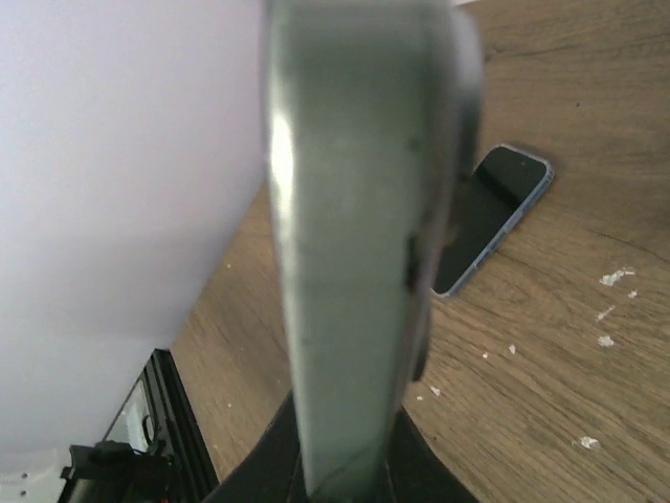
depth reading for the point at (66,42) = 61 cm
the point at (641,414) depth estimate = 24 cm
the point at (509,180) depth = 37 cm
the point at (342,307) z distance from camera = 5 cm
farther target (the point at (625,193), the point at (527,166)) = the point at (527,166)
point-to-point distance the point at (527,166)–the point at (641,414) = 21 cm
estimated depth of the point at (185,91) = 72 cm
